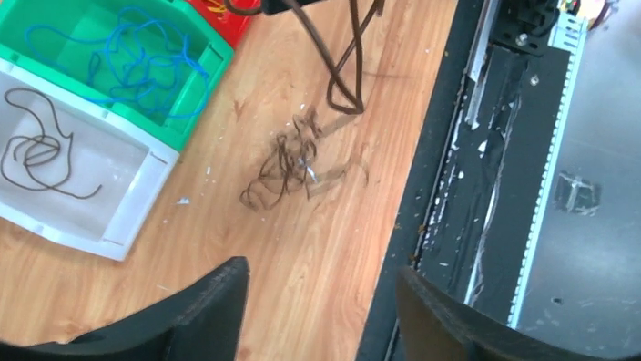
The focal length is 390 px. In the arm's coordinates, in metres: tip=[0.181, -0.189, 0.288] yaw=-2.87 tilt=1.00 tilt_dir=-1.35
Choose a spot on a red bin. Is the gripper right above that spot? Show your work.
Red bin: pixel (230, 25)
Spot straight below the gripper: (303, 270)
Offset right in the image ≈ -0.081 m
Offset up in the image ≈ 0.246 m
Image right, in the arm's axes = (cos(yaw), sin(yaw)) = (cos(-2.87), sin(-2.87)) = (-0.963, -0.268)
Image up, in the arm's axes = (-sin(yaw), cos(yaw)) = (0.268, -0.963)
Move = offset right * image right + offset up * image up = -0.081 * (-0.963, -0.268) + 0.246 * (0.268, -0.963) = (0.144, -0.215) m
Goal = tip + move = (0.181, -0.189) + (0.144, -0.215) = (0.325, -0.404) m
Distance to move = sqrt(0.144^2 + (-0.215)^2) = 0.259 m
Lined up (within 0.02 m)? 0.259 >= 0.02, so no
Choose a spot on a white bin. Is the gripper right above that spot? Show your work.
White bin: pixel (123, 161)
Spot straight below the gripper: (303, 270)
Offset right in the image ≈ -0.193 m
Offset up in the image ≈ 0.111 m
Image right, in the arm's axes = (cos(yaw), sin(yaw)) = (cos(-2.87), sin(-2.87)) = (-0.963, -0.268)
Image up, in the arm's axes = (-sin(yaw), cos(yaw)) = (0.268, -0.963)
Move = offset right * image right + offset up * image up = -0.193 * (-0.963, -0.268) + 0.111 * (0.268, -0.963) = (0.216, -0.055) m
Goal = tip + move = (0.181, -0.189) + (0.216, -0.055) = (0.397, -0.244) m
Distance to move = sqrt(0.216^2 + (-0.055)^2) = 0.223 m
Lined up (within 0.02 m)? 0.223 >= 0.02, so no
